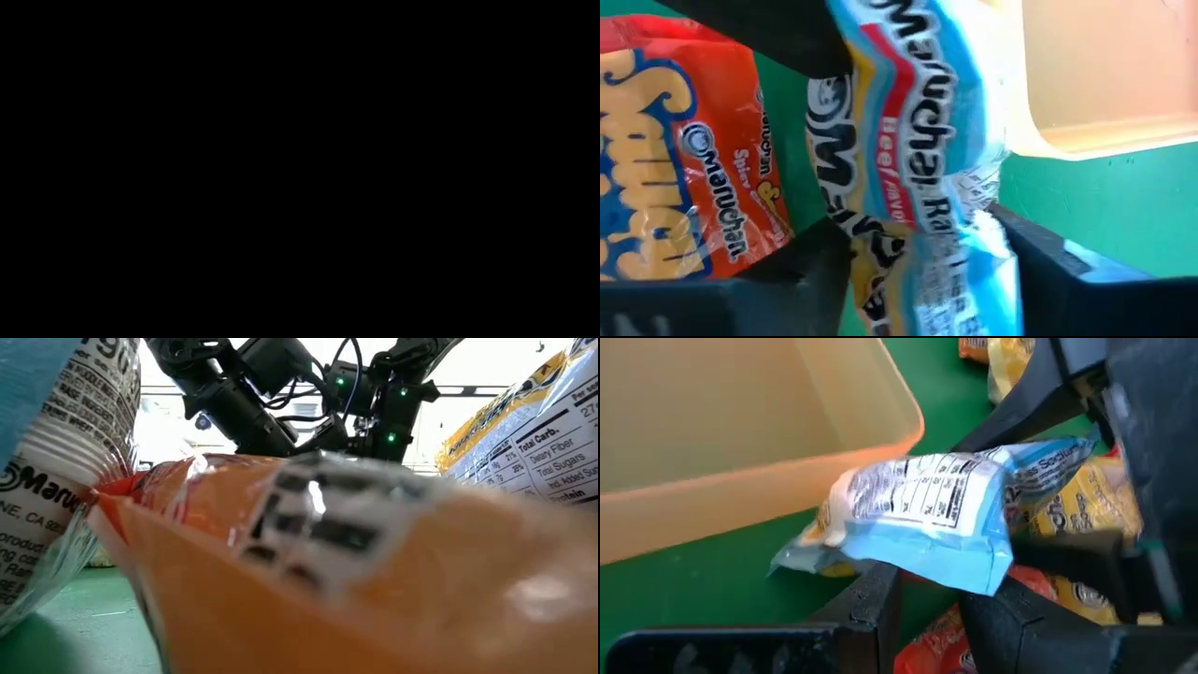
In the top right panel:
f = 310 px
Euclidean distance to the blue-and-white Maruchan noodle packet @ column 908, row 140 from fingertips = 5.3 cm.
